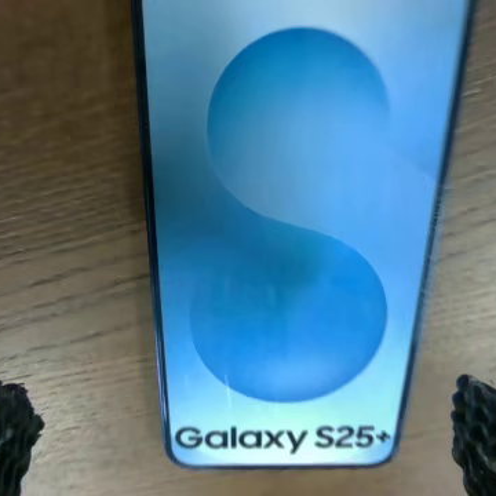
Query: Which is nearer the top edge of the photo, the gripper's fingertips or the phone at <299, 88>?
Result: The phone at <299, 88>.
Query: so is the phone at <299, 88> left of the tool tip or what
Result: No.
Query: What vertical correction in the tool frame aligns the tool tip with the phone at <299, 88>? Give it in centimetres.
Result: 6.0 up
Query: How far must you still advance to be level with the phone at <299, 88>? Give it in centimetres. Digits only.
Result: 3.5
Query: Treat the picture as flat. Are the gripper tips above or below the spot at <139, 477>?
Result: Above.
